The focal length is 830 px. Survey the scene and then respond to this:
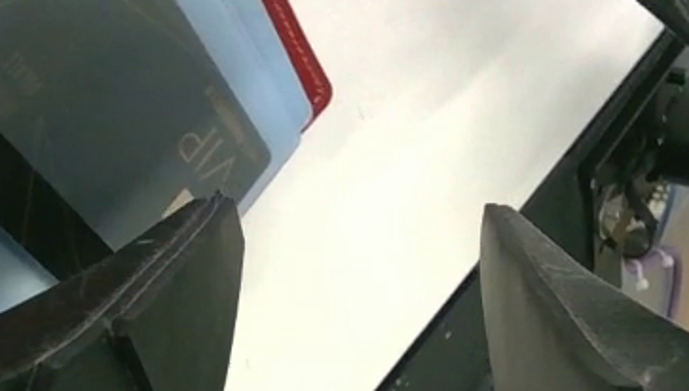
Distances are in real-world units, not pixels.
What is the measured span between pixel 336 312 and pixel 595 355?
7.37 inches

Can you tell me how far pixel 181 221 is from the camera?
0.424 feet

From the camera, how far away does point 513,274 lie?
0.107m

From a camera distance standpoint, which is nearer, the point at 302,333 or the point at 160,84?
the point at 160,84

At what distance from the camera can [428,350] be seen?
31.8 cm

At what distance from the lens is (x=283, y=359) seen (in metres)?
0.247

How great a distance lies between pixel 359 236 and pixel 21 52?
0.136 meters

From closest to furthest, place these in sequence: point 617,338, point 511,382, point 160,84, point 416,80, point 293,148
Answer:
point 617,338 → point 511,382 → point 160,84 → point 293,148 → point 416,80

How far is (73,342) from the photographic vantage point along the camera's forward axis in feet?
0.276

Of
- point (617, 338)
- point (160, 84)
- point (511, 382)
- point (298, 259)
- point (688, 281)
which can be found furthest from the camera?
point (688, 281)

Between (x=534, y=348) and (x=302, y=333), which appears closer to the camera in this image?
(x=534, y=348)

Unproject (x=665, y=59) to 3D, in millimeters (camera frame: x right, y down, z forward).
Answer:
(180, -76, 448)

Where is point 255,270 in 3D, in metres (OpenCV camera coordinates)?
(-0.024, 0.020, 0.225)

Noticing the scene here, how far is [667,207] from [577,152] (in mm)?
169

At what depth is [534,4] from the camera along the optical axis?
31.5cm

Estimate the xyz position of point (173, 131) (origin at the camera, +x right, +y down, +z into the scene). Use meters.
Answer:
(-0.036, -0.014, 0.177)

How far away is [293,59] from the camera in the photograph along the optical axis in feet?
0.663

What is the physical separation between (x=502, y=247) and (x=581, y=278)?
0.017 metres

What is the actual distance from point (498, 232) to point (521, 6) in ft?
0.674

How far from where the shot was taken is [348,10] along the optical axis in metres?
0.226

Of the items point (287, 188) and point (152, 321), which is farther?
point (287, 188)

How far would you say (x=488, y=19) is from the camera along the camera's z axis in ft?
0.950

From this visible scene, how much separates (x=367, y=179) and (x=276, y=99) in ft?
0.206
